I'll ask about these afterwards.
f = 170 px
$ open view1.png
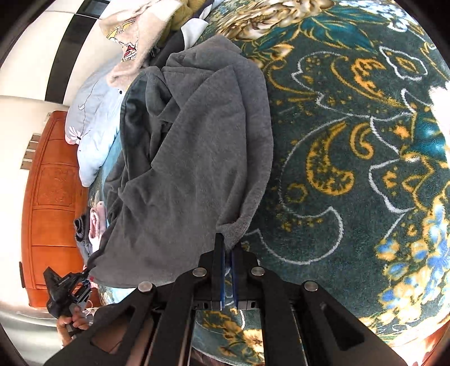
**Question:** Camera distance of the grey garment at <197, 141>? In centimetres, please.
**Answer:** 17.6

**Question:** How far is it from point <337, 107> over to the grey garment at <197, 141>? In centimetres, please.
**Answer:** 14.0

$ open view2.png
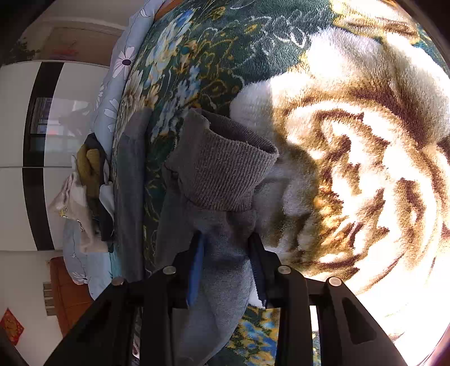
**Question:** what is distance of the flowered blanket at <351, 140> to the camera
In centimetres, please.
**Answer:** 8.0

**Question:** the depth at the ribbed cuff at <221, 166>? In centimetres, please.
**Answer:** 11.0

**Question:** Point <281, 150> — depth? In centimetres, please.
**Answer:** 11.2

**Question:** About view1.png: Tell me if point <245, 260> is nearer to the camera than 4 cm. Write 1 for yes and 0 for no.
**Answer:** 0

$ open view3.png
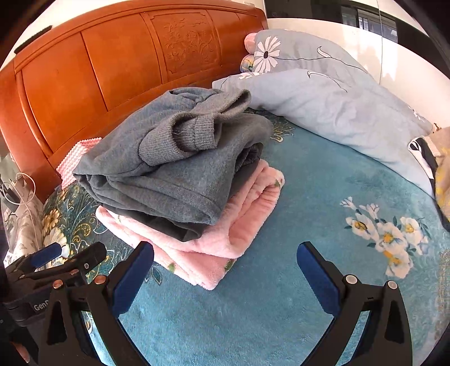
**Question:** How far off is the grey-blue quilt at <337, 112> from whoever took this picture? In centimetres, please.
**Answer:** 33.7

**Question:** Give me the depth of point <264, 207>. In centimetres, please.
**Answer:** 21.6

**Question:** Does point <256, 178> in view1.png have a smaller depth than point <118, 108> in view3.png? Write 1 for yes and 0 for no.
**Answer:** 1

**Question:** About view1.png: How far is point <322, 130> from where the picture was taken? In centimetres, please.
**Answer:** 11.7

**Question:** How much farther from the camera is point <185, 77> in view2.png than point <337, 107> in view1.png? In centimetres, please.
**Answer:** 8.1

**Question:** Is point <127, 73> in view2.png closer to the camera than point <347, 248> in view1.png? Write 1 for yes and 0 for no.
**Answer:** 0

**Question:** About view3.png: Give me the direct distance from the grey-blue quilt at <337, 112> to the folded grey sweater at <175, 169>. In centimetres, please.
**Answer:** 42.8

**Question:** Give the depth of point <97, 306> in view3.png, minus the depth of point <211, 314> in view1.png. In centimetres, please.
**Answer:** -13.6

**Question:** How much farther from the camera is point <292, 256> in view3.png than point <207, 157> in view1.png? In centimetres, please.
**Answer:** 4.1

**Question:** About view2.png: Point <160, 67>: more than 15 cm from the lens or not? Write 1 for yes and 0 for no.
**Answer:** 1

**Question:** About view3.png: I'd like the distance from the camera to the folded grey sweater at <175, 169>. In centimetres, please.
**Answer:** 14.0

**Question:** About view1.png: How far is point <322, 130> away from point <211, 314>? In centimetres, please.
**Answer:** 23.3

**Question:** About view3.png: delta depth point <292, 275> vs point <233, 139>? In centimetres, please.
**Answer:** 5.3

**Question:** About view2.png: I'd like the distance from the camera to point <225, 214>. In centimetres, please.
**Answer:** 12.4

